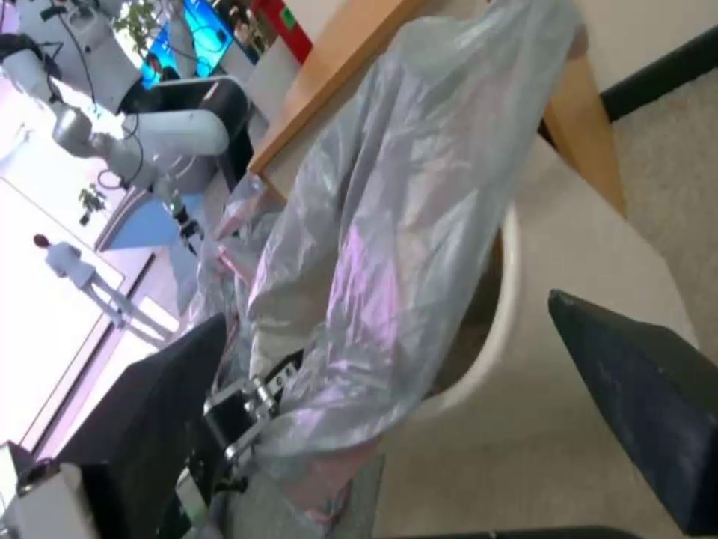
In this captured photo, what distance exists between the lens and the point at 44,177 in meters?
3.55

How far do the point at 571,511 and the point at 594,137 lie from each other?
1.289 ft

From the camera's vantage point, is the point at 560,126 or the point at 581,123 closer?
the point at 560,126

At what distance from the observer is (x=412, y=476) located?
2.051 ft

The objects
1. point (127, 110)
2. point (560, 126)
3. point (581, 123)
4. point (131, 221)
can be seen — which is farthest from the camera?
point (131, 221)

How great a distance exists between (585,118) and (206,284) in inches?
38.78

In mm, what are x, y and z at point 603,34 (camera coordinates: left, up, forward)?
(-415, 304, 622)

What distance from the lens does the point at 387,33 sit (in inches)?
14.63

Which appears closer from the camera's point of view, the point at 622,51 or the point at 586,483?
the point at 586,483

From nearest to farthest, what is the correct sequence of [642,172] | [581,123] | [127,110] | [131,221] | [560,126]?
[560,126], [581,123], [642,172], [127,110], [131,221]

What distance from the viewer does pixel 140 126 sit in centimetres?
129.8

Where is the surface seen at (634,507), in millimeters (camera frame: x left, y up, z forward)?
(-309, -201, 408)

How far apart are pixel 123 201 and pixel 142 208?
0.21 meters

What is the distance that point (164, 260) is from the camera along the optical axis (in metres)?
4.14

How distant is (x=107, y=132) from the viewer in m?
1.31

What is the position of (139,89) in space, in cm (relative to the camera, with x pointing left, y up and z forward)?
(82.6, 50.3, 134.2)

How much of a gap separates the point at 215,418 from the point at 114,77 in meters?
1.46

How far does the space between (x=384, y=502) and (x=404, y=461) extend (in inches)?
2.45

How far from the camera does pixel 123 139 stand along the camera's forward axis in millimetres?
1244

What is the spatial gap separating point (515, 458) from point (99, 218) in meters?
4.59

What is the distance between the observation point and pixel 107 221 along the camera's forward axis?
3888 millimetres

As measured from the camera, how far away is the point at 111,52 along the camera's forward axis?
1.32 meters

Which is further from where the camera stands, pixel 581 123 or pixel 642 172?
pixel 642 172
